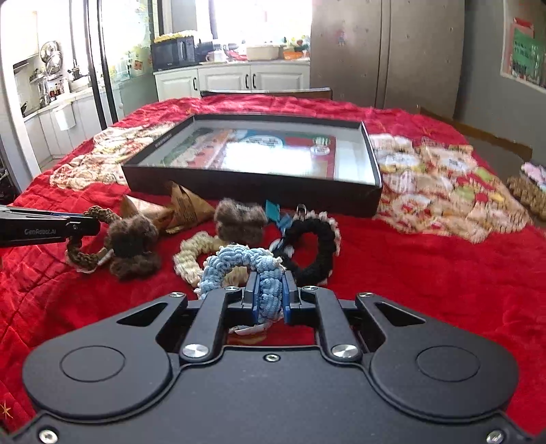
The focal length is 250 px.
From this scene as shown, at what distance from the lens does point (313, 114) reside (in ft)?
1.772

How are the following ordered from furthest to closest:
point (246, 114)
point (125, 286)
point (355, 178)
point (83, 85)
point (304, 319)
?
point (83, 85)
point (246, 114)
point (355, 178)
point (125, 286)
point (304, 319)

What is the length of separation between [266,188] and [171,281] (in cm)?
13.3

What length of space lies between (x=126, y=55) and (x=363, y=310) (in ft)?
8.006

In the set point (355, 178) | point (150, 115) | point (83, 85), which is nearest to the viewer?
point (355, 178)

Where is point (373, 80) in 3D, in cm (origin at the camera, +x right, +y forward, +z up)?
(57.2, 120.5, 75.5)

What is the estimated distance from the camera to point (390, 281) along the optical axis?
19.4cm

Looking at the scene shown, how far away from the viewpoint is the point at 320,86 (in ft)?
4.317

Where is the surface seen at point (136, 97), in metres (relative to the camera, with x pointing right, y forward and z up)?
(-1.213, 1.880, 1.054)

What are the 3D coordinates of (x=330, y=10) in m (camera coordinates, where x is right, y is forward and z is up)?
(0.318, 1.018, 1.101)

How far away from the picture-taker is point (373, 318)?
0.069 metres

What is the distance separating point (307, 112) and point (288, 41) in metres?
1.630

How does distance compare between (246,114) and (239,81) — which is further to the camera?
(239,81)

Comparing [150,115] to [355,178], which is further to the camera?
[150,115]

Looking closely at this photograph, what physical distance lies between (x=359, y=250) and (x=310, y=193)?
7.6cm

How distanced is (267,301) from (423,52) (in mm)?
1547

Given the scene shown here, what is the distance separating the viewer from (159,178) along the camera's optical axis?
29.0 centimetres

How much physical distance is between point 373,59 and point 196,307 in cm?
149.6

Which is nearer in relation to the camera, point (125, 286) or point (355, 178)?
point (125, 286)

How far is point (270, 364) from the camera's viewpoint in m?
0.052

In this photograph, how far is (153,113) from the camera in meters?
0.636

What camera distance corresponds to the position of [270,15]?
171.5 cm

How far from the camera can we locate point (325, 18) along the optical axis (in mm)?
1056
